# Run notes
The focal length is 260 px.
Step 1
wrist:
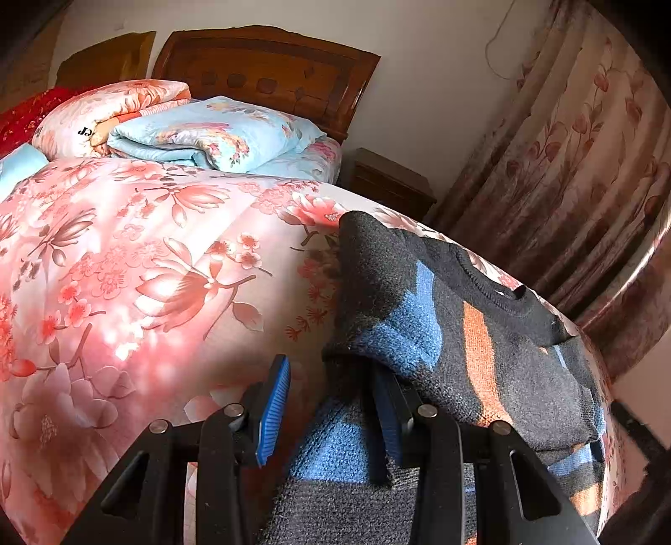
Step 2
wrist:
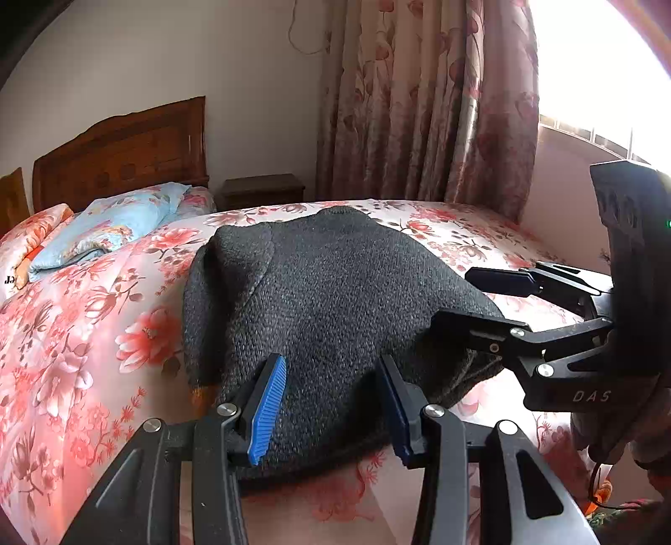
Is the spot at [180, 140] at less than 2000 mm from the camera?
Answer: yes
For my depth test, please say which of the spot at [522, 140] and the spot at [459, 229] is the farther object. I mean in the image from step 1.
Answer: The spot at [459, 229] is further.
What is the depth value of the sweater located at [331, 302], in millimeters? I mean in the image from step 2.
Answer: Estimated at 144 mm.
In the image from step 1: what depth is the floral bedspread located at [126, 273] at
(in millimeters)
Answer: Approximately 127 mm.
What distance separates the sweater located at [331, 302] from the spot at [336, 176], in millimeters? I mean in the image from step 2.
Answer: Straight line: 1386 mm.
